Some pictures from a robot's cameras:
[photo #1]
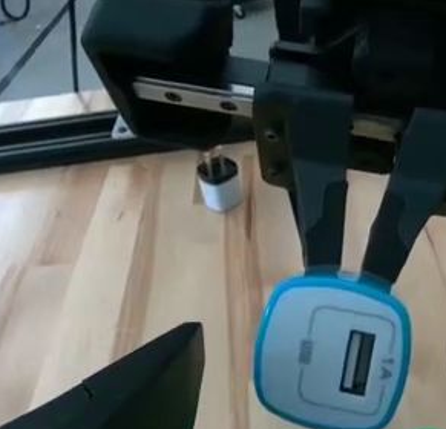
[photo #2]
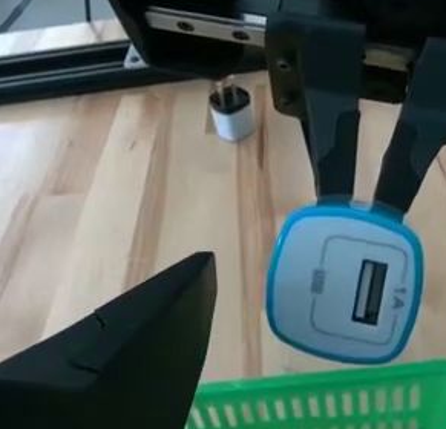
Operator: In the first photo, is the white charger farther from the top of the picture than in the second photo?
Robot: yes
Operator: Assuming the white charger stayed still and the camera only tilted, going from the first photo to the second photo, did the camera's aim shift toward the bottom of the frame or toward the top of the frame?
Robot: toward the bottom of the frame
